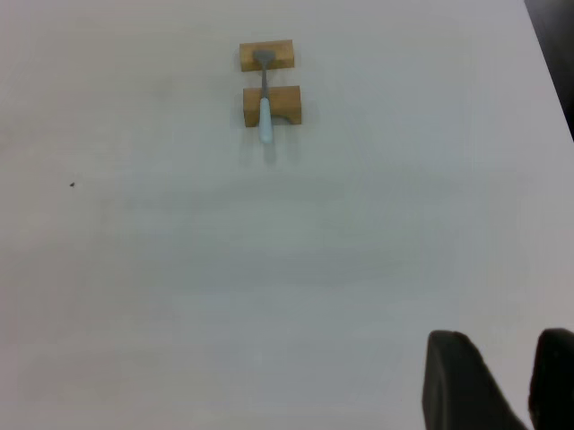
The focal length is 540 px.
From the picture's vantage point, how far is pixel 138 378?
46.2 centimetres

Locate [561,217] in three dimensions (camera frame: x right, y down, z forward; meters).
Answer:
(0.274, -0.002, 0.541)

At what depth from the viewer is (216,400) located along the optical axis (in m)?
0.45

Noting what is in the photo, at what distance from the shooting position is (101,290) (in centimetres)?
50.0

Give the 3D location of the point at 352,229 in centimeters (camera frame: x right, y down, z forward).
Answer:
(6.8, 1.0, 53.2)

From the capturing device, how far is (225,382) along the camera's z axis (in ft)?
1.51

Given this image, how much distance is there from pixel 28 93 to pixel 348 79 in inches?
14.13

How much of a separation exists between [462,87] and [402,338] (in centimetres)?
30.7

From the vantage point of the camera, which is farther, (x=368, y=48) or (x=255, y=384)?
(x=368, y=48)

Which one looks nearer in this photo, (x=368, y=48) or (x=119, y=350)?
(x=119, y=350)

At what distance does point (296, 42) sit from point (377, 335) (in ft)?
1.20

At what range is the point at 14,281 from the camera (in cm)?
50.3

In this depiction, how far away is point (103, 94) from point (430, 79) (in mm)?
369

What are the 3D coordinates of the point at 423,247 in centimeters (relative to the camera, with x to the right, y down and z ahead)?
(13.5, 2.7, 52.2)

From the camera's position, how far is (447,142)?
584 mm

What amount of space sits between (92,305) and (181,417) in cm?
13.0

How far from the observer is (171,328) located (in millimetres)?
483

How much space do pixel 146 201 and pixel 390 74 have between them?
0.31 metres

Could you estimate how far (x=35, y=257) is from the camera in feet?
1.69

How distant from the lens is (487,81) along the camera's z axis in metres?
0.63
